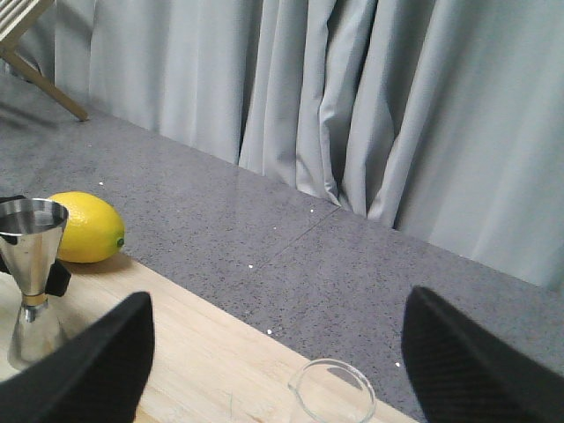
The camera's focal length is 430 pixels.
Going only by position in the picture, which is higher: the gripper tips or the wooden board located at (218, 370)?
The gripper tips are higher in the picture.
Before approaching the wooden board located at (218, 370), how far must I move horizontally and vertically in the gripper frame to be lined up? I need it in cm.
The gripper should go 4.9 cm to the left and 16.6 cm down.
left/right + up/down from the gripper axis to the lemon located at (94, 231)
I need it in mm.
Aligning the claw with the lemon located at (94, 231) in the gripper frame takes 166 mm to the left and 89 mm down.
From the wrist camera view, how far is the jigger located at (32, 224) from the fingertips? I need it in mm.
roughly 233 mm
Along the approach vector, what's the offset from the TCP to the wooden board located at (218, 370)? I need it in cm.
Roughly 16.8 cm.
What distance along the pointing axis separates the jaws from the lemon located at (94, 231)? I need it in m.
The lemon located at (94, 231) is 0.256 m ahead.
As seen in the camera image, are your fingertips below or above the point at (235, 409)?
In the camera image, the fingertips are above the point at (235, 409).
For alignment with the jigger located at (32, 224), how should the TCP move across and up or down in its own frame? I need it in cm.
Aligning the claw with the jigger located at (32, 224) in the tool frame takes 16.2 cm to the left and 4.1 cm down.
